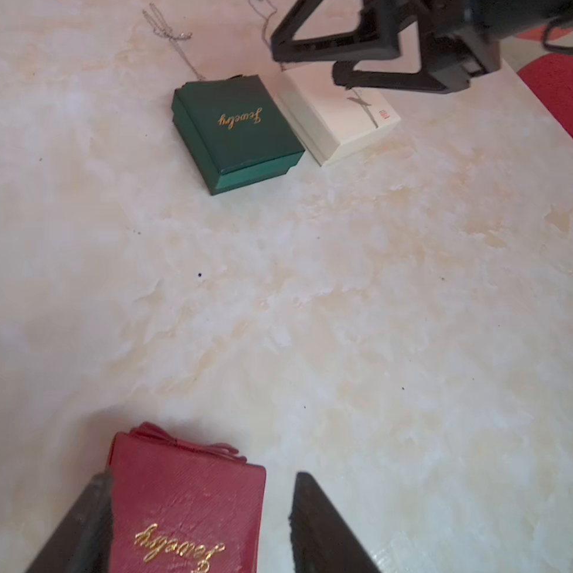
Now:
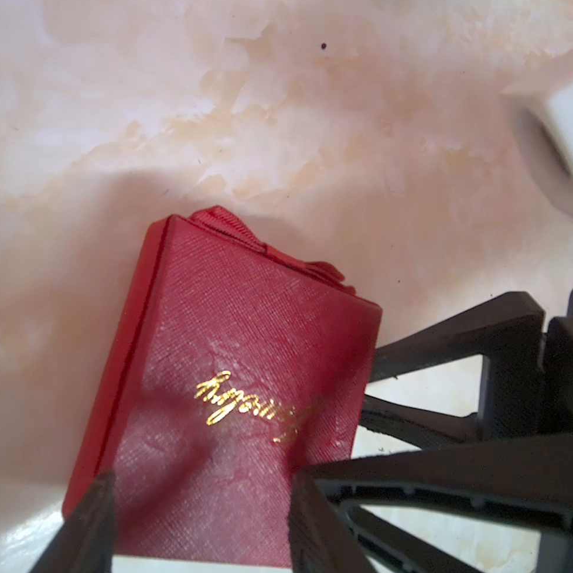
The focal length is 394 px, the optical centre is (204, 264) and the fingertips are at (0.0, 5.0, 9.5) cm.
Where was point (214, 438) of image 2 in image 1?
[150, 571]
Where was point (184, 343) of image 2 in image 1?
[126, 509]
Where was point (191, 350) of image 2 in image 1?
[130, 513]
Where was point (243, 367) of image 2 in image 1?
[166, 521]
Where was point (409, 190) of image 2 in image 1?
[295, 337]
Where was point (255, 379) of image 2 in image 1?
[176, 528]
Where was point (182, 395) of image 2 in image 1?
[127, 542]
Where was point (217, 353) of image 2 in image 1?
[148, 513]
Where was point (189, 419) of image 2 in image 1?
[132, 559]
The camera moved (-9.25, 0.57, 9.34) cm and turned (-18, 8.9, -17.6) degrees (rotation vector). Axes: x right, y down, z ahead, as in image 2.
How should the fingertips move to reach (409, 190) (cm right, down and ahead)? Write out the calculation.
Match in image 1: (295, 337)
Lens distortion: small
Corrected for the turn = (295, 337) rotated by (18, -8.9, 17.6) degrees = (225, 228)
Disparity in x = 225 - 409 = -184 px
Pixels from centre = 225 - 204 = 21 px
Depth = (focal length * move right - pixels from centre * move ahead) / disparity = (394 * (-9.25) - 21 * 9.34) / (-184) = (-3644.5 - 196.14) / (-184) = -3840.64 / (-184) = 20.9 cm
Right of the camera ~ 10.9 cm
Down from the camera ~ -3.6 cm
From the fingertips = (right, down, depth) - fingertips = (10.9, -3.6, 20.9) - (0.0, 5.0, 9.5) = (10.9, -8.6, 11.4) cm
Between the fingers? no
